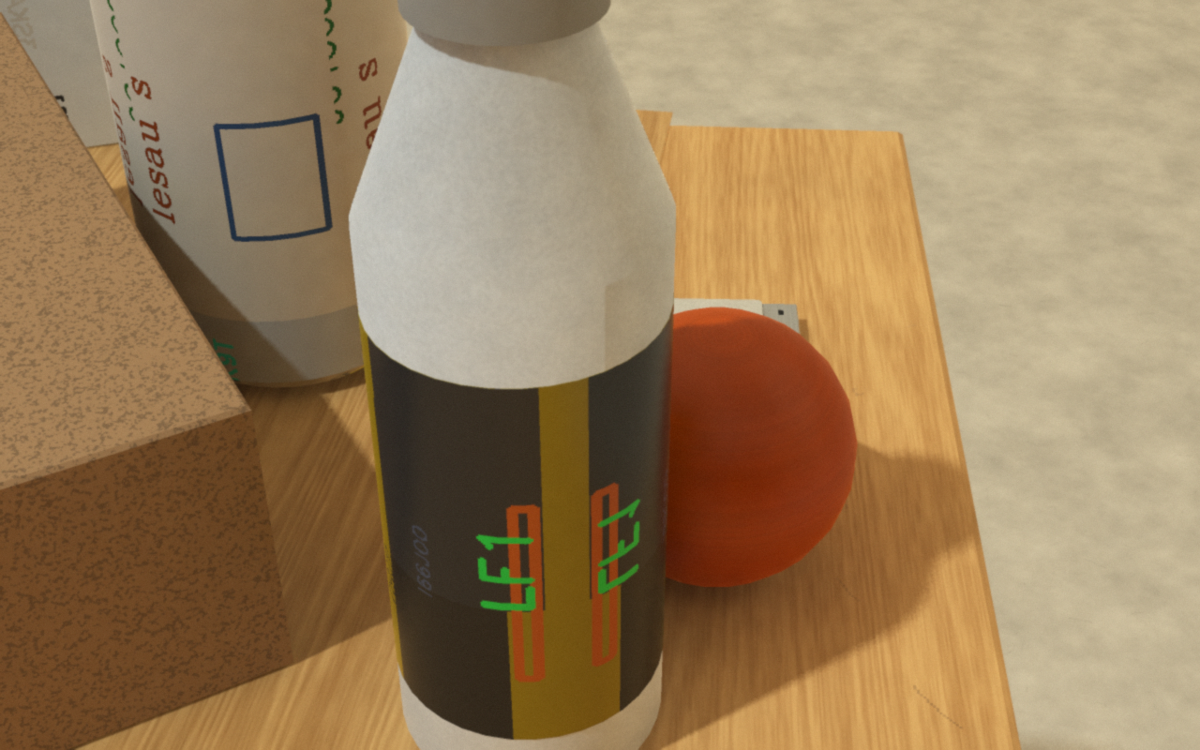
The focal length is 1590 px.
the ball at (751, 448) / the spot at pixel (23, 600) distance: 5.2 inches
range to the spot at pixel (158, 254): 14.5 inches
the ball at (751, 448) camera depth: 11.7 inches
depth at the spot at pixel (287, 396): 15.1 inches
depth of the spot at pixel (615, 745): 11.4 inches
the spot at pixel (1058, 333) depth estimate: 63.4 inches
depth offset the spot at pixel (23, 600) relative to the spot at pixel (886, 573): -2.4 inches
